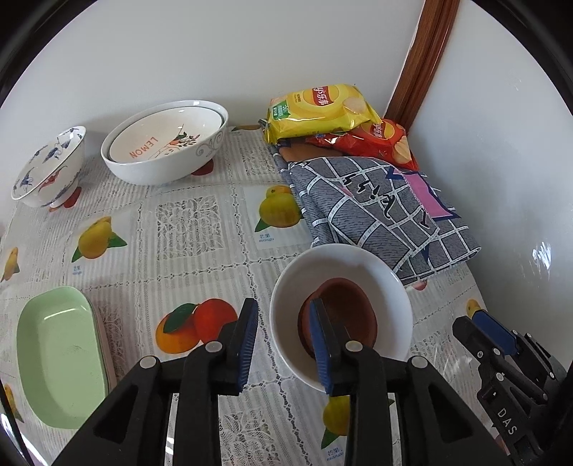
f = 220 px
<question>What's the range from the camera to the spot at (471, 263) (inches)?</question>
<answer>About 14.6 in</answer>
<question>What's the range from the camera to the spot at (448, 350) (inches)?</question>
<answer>About 8.0 in</answer>
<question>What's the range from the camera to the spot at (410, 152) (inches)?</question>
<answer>About 12.6 in</answer>
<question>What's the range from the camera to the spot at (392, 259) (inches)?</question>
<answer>About 7.0 in</answer>
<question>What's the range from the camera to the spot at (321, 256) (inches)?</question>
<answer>About 7.2 in</answer>
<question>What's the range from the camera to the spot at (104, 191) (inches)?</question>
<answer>About 9.9 in</answer>
